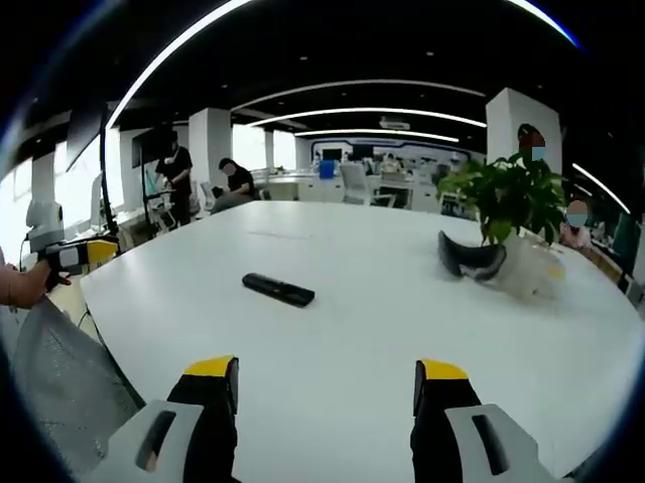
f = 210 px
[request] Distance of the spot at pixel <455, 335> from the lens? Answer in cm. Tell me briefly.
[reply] 25.7 centimeters.
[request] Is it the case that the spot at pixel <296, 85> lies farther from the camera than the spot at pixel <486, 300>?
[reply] yes
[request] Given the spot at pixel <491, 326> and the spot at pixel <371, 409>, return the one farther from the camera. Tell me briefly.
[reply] The spot at pixel <491, 326>.
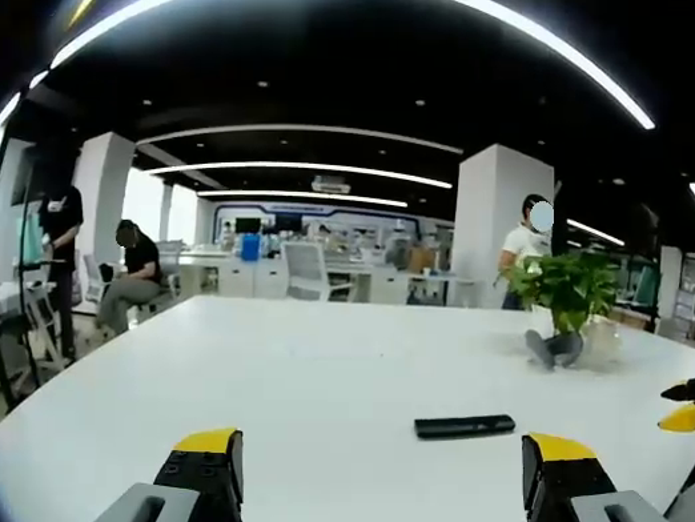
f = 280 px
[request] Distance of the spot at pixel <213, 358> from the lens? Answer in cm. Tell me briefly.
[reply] 51.5 centimeters.
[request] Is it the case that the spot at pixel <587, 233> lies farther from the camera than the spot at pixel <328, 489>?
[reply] yes
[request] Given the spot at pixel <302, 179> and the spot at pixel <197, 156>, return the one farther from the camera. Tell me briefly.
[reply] The spot at pixel <302, 179>.
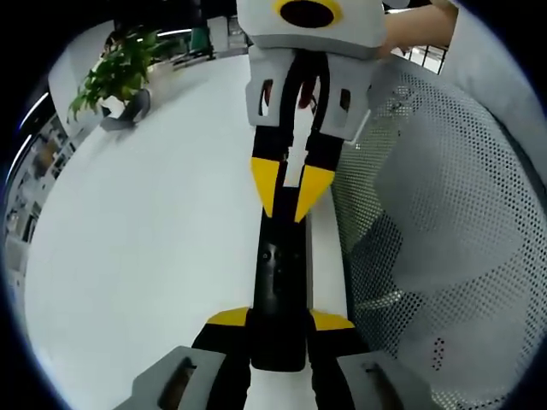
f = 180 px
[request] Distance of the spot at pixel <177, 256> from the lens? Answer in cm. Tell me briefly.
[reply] 15.2 centimeters.
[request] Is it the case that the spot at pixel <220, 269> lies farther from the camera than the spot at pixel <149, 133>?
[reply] no
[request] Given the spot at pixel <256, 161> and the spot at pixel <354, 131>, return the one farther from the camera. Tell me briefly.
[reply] The spot at pixel <256, 161>.
